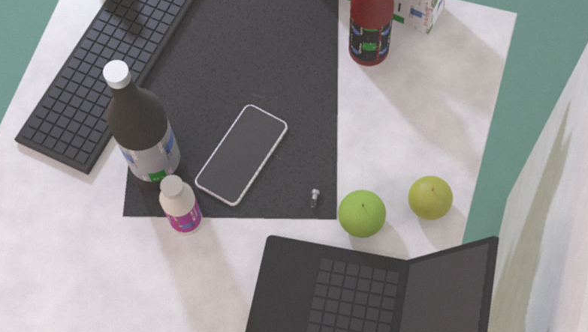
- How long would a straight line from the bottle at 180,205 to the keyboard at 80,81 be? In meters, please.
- 0.32 m
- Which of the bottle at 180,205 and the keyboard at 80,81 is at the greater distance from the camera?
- The keyboard
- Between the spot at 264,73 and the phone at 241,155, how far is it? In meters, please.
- 0.15 m
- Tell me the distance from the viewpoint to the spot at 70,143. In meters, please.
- 1.36 m
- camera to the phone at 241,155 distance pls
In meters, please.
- 1.35 m
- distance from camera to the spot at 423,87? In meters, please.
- 1.39 m
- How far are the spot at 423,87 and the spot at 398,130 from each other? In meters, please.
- 0.09 m
